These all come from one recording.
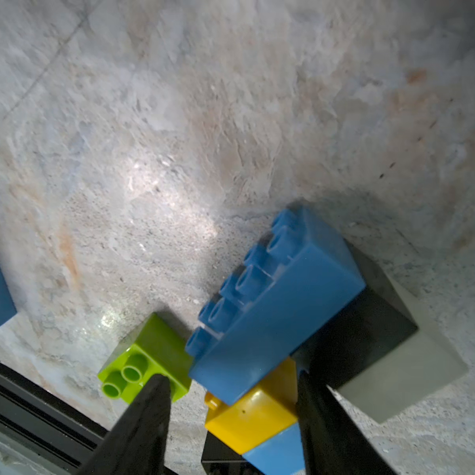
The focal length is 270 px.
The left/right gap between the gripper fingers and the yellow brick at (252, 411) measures 0.9cm to the right.
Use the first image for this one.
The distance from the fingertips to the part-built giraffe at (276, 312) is 3.2cm.
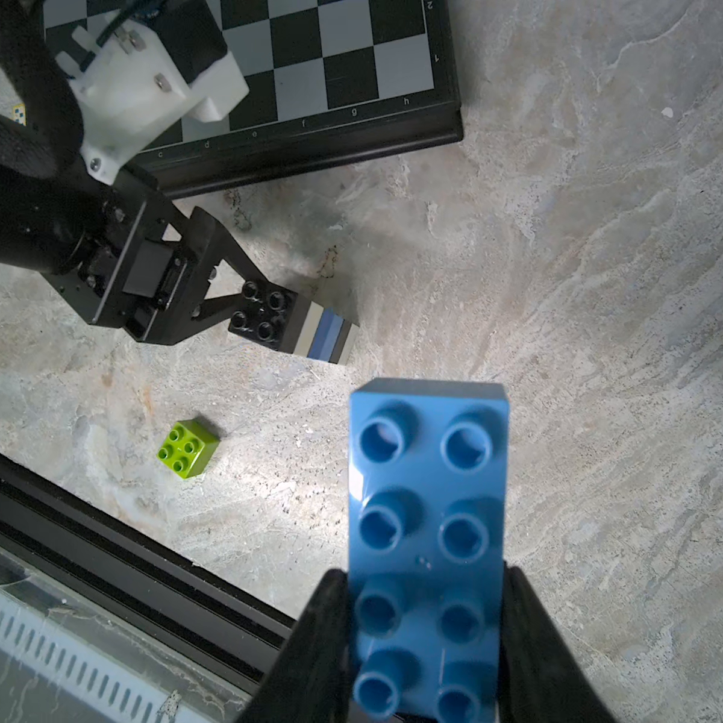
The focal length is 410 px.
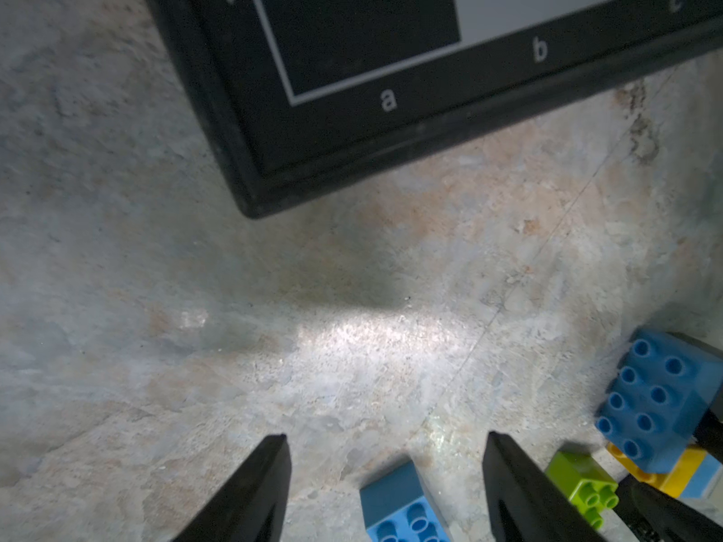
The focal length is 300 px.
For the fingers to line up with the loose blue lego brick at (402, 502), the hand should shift 0.8cm to the right.
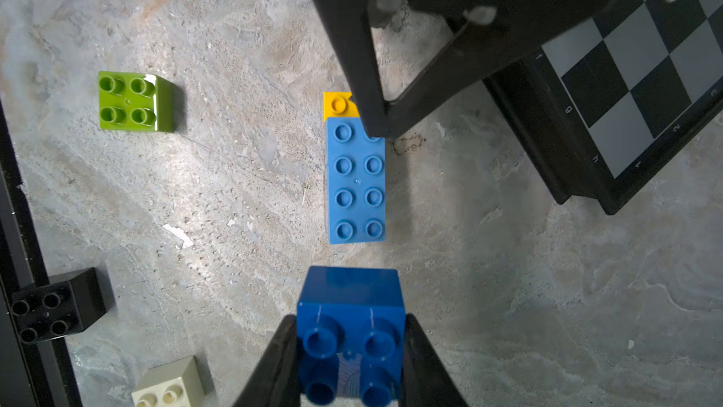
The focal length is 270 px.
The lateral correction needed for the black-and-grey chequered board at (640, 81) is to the right.
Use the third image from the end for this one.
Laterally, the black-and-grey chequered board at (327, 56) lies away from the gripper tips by 6.9cm to the left.
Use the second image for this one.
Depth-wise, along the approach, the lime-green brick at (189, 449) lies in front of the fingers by 19.3cm.
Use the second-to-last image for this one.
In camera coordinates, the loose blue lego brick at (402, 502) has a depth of 14.3cm.
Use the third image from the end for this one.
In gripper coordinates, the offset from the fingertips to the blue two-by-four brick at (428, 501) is 0.2cm to the right, 3.1cm up and 0.6cm back.
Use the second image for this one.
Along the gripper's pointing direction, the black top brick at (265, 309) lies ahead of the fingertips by 19.5cm.
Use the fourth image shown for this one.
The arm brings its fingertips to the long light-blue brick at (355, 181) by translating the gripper 0.4cm to the right, 2.1cm up and 6.3cm forward.
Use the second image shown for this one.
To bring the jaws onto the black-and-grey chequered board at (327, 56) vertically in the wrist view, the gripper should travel 14.0cm up.
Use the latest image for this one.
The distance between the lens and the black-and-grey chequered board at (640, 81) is 19.1cm.
